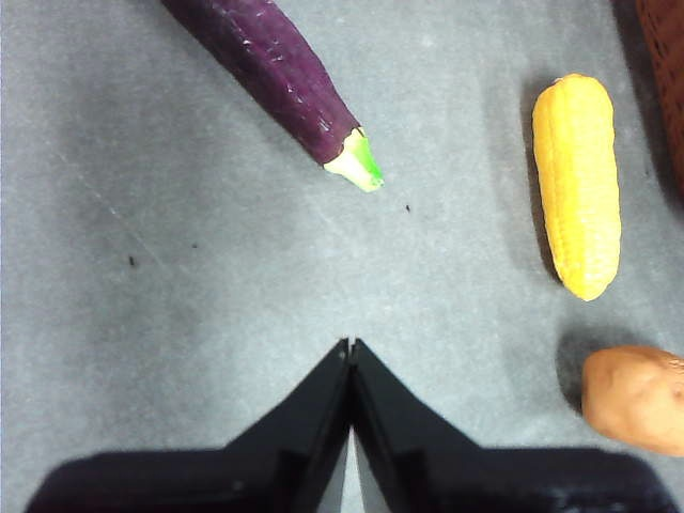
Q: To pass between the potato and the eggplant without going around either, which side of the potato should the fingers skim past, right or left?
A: left
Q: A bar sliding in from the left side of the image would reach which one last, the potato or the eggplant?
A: the potato
